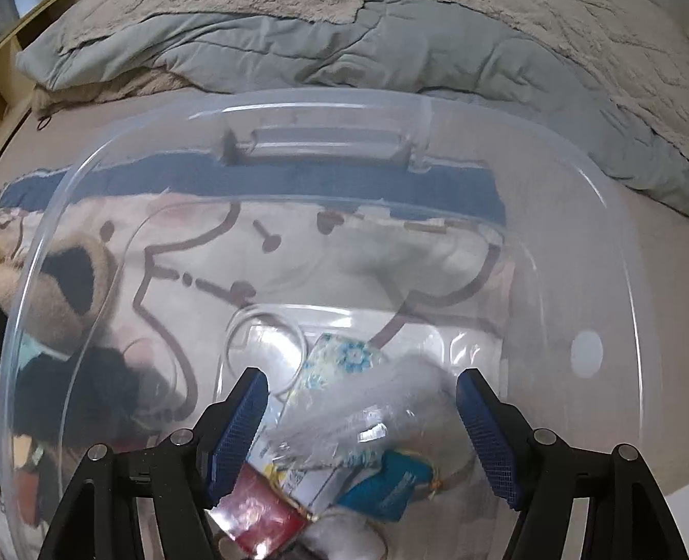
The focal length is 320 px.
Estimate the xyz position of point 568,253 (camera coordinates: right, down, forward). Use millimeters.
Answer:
(93, -12, 108)

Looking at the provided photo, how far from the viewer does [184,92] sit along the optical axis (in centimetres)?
43.5

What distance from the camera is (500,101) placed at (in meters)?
0.382

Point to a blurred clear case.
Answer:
(366, 415)

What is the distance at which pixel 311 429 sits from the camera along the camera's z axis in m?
0.220

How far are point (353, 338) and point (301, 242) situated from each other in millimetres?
100

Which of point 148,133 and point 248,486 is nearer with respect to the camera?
point 148,133

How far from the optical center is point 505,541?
0.182m

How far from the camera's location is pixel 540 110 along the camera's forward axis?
0.363 meters

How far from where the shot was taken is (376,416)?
0.227 meters

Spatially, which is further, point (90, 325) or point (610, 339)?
point (90, 325)

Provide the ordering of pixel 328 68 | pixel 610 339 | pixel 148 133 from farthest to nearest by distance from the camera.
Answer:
pixel 328 68, pixel 148 133, pixel 610 339

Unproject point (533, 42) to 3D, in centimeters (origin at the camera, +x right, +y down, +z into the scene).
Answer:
(27.6, -36.6, 31.5)

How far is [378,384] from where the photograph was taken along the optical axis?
0.241 meters

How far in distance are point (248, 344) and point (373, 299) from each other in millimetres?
122

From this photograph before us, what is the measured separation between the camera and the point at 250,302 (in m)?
0.290

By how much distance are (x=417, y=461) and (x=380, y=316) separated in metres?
0.129

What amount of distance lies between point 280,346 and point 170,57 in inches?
20.06

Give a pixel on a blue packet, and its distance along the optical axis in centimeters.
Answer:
(392, 487), 20.2 centimeters
